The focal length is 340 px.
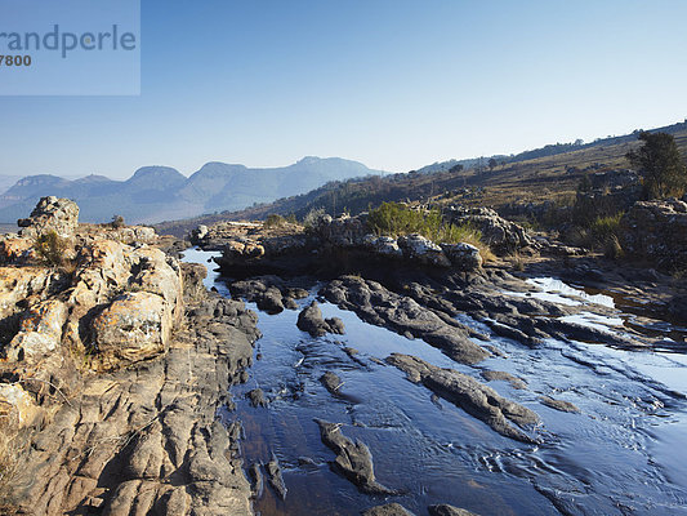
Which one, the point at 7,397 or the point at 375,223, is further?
the point at 375,223

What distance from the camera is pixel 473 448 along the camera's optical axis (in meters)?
5.59

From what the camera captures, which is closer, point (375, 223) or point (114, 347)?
point (114, 347)

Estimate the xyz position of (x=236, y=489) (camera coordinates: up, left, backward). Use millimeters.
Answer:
(-3102, 1439, -4507)

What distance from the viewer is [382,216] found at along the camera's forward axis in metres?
19.3

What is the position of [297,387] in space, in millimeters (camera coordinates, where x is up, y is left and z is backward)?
(-2941, 1063, -7674)

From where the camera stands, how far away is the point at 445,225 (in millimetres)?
18302

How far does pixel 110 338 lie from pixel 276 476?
426 cm

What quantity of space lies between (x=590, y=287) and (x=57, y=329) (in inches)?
649

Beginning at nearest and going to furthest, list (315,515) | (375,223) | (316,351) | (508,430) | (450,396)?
1. (315,515)
2. (508,430)
3. (450,396)
4. (316,351)
5. (375,223)

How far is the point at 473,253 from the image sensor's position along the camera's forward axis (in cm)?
1496

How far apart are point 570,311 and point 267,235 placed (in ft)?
72.8

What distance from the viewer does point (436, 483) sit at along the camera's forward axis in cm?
494

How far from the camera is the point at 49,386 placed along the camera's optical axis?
5.12 m

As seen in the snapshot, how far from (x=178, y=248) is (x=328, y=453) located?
32.4 m

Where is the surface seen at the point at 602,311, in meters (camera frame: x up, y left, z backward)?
(-1.66, -7.98, -10.77)

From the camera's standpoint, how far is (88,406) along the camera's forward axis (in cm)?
545

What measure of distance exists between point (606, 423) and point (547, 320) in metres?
4.34

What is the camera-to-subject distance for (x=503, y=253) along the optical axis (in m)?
18.2

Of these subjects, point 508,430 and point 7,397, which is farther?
point 508,430

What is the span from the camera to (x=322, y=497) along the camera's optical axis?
4647mm

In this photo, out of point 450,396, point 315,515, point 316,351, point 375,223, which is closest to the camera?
point 315,515

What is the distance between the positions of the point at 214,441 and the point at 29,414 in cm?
257
